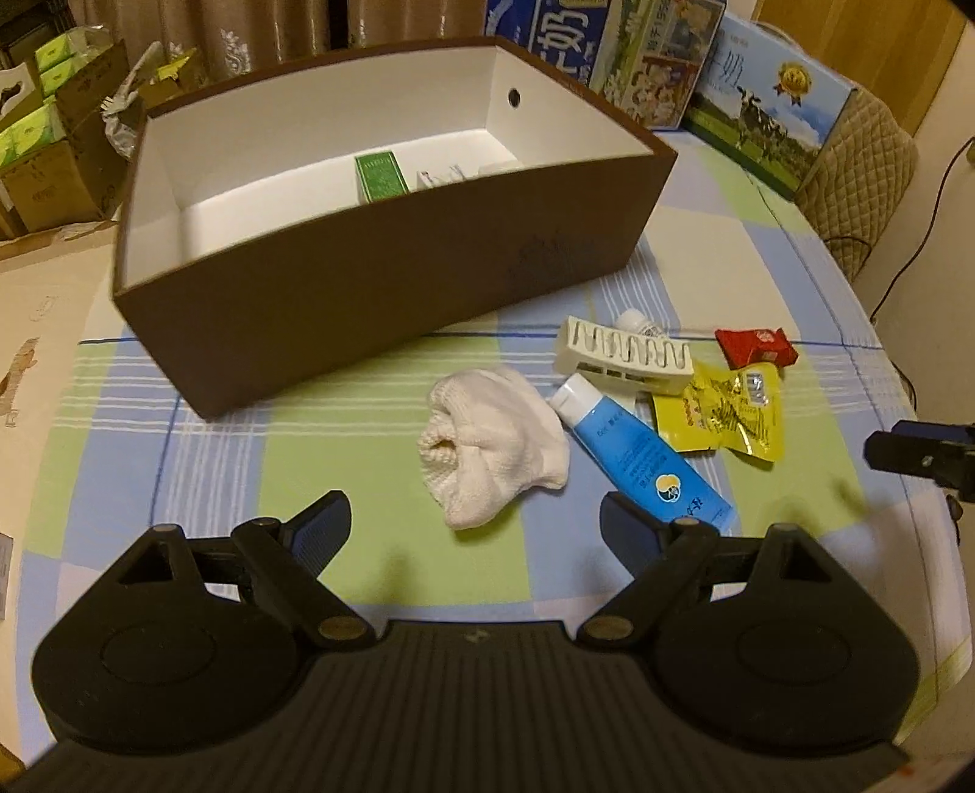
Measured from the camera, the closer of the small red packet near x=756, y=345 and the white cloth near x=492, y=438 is the white cloth.
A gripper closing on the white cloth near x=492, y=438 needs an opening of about 0.081 metres.
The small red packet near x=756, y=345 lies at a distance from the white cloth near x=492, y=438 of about 0.234 metres.
